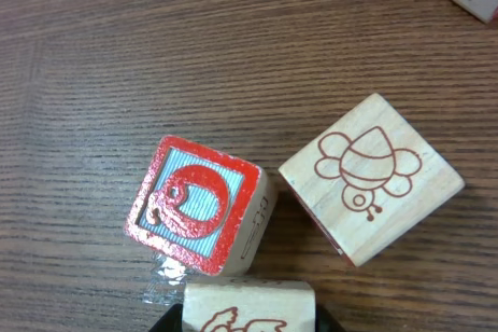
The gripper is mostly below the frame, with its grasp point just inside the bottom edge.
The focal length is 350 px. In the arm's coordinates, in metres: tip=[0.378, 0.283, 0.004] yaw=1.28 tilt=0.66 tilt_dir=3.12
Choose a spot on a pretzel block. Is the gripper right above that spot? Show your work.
Pretzel block: at (207, 194)
Going straight down, the gripper lands at: (247, 321)
Offset right in the image ≈ -0.008 m
Offset up in the image ≈ 0.033 m
Image right, in the arm's axes = (cos(yaw), sin(yaw)) = (cos(1.28), sin(1.28)) = (0.287, 0.958)
Image up, in the arm's axes = (-sin(yaw), cos(yaw)) = (-0.958, 0.287)
Move = offset right × image right + offset up × image up = -0.008 × (0.287, 0.958) + 0.033 × (-0.958, 0.287) = (-0.034, 0.002) m
New position = tip + move = (0.378, 0.283) + (-0.034, 0.002) = (0.344, 0.285) m
Distance to move = √((-0.034)² + 0.002²) = 0.034 m
Lined up (within 0.02 m)? 0.034 ≥ 0.02, so no
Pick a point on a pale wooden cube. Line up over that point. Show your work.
Pale wooden cube: at (370, 178)
Going straight down, the gripper lands at: (247, 321)
Offset right in the image ≈ 0.032 m
Offset up in the image ≈ 0.036 m
Image right, in the arm's axes = (cos(yaw), sin(yaw)) = (cos(1.28), sin(1.28)) = (0.287, 0.958)
Image up, in the arm's axes = (-sin(yaw), cos(yaw)) = (-0.958, 0.287)
Move = offset right × image right + offset up × image up = 0.032 × (0.287, 0.958) + 0.036 × (-0.958, 0.287) = (-0.025, 0.041) m
New position = tip + move = (0.378, 0.283) + (-0.025, 0.041) = (0.353, 0.324) m
Distance to move = √((-0.025)² + 0.041²) = 0.048 m
Lined up before moving (within 0.02 m)? 0.048 ≥ 0.02, so no
